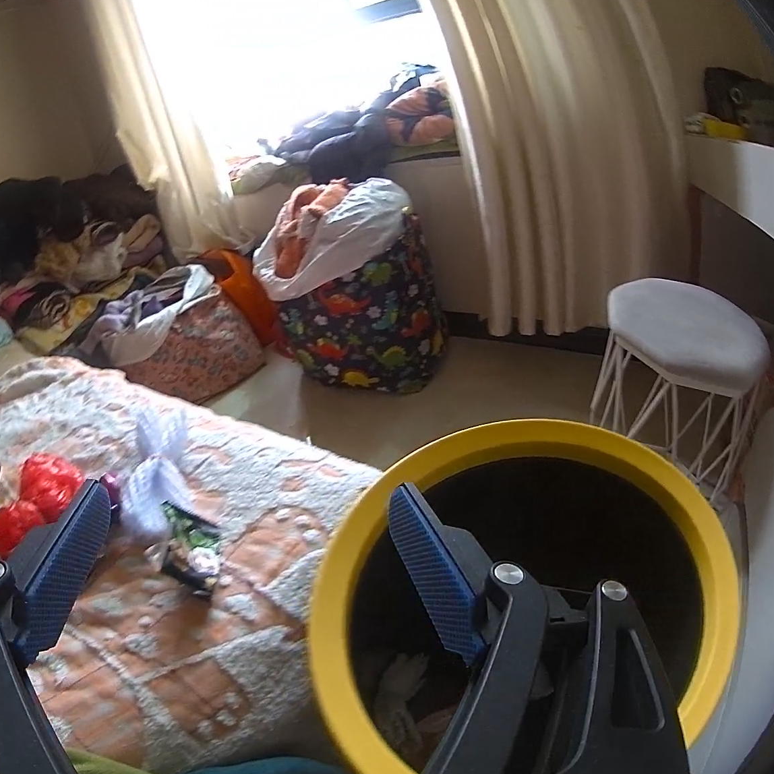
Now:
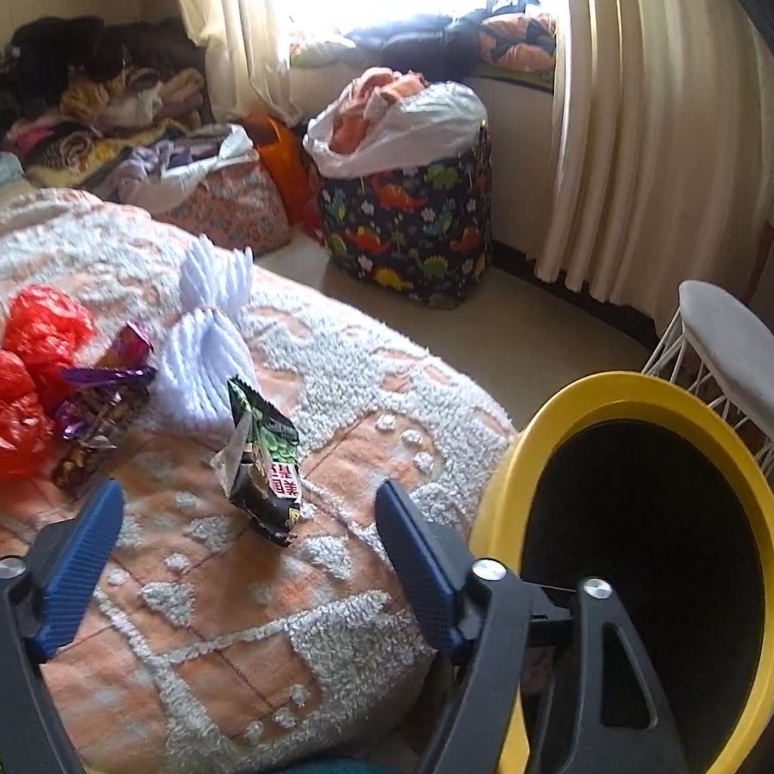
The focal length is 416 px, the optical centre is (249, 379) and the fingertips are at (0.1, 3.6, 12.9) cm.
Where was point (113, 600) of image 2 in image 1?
[107, 648]
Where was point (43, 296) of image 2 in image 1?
[44, 461]
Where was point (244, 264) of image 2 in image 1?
[180, 418]
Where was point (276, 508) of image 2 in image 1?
[194, 577]
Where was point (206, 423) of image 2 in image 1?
[159, 534]
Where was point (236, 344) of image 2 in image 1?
[175, 478]
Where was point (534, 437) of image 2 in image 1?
[363, 508]
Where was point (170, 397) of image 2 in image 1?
[130, 520]
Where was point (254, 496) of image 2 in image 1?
[177, 571]
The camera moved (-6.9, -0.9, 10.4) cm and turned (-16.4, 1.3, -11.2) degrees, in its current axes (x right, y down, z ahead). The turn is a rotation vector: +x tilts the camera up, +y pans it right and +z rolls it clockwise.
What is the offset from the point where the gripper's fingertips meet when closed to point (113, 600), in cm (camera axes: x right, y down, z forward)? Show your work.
In image 1: (107, 648)
Lens distortion: too large to triangulate
Estimated depth ~ 15.9 cm
Right of the camera ~ -6.1 cm
Down from the camera ~ 9.9 cm
Offset = (right, down, depth) - fingertips = (-6.1, 9.9, 15.9) - (0.1, 3.6, 12.9) = (-6.2, 6.3, 3.0) cm
If I closed now, would that point be between the fingertips? no
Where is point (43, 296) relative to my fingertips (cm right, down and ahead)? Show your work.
In image 1: (44, 461)
Lens distortion: too large to triangulate
Estimated depth ~ 25.1 cm
Right of the camera ~ -13.9 cm
Down from the camera ~ -5.6 cm
Offset = (right, down, depth) - fingertips = (-13.9, -5.6, 25.1) - (0.1, 3.6, 12.9) = (-14.0, -9.2, 12.2) cm
If I closed now, would that point be between the fingertips? no
